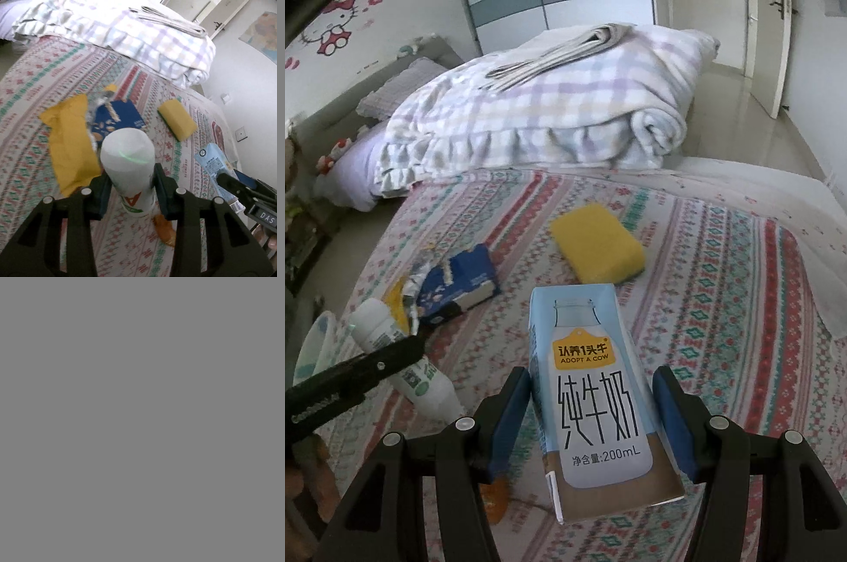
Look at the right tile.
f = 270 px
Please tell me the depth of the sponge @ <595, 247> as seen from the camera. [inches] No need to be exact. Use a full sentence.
The sponge @ <595, 247> lies at roughly 9in from the camera.
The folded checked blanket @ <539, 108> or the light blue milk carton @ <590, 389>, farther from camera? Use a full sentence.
When the folded checked blanket @ <539, 108> and the light blue milk carton @ <590, 389> are compared by camera distance, the farther is the folded checked blanket.
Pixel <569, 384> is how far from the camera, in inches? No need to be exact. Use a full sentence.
The distance from the camera to pixel <569, 384> is 4in.
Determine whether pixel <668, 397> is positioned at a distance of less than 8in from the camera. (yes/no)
Yes
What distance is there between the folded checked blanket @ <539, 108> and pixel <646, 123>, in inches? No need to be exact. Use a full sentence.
The distance separating the folded checked blanket @ <539, 108> and pixel <646, 123> is roughly 5in.
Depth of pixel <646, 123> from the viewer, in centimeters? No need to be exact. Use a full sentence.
From where the picture was taken, pixel <646, 123> is about 24cm away.
